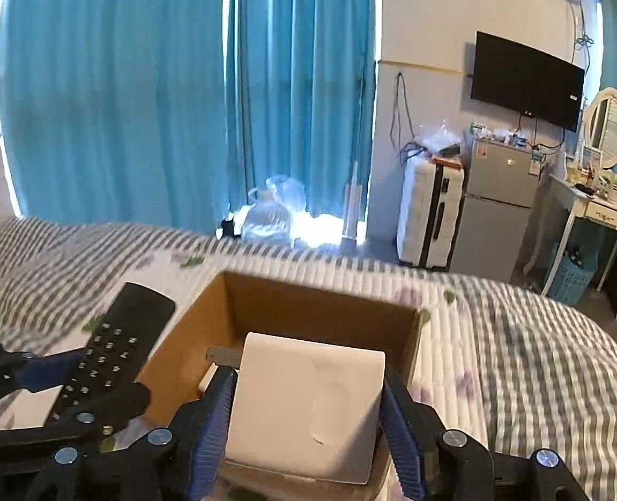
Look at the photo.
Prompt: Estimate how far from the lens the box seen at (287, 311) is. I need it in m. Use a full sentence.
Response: From where the picture was taken, the box seen at (287, 311) is about 0.361 metres away.

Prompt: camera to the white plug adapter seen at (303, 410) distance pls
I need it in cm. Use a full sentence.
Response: Seen from the camera, the white plug adapter seen at (303, 410) lies at a depth of 9.4 centimetres.

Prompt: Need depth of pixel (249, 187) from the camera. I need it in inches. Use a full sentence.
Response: From where the picture was taken, pixel (249, 187) is about 90.4 inches away.

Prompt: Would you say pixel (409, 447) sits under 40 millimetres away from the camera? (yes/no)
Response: no

